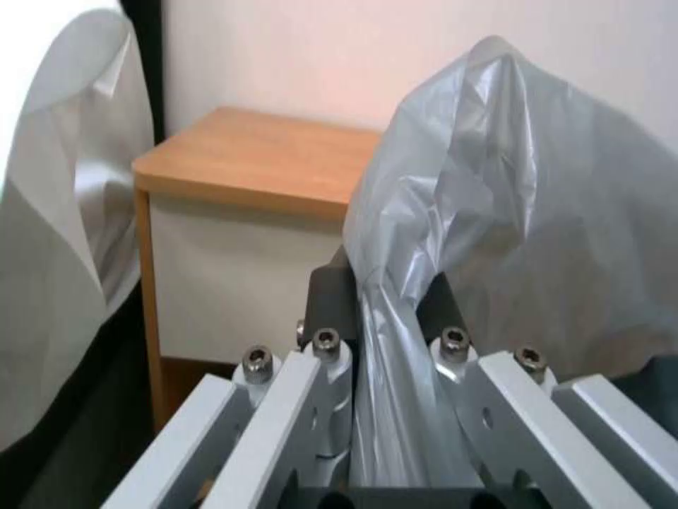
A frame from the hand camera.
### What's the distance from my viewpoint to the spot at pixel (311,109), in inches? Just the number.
24.4

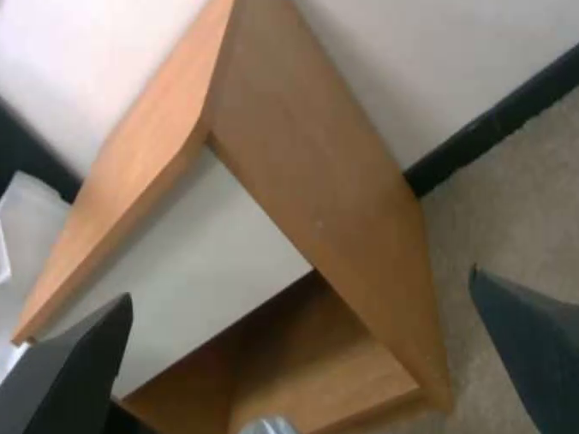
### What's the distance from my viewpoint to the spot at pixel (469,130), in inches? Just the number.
27.7

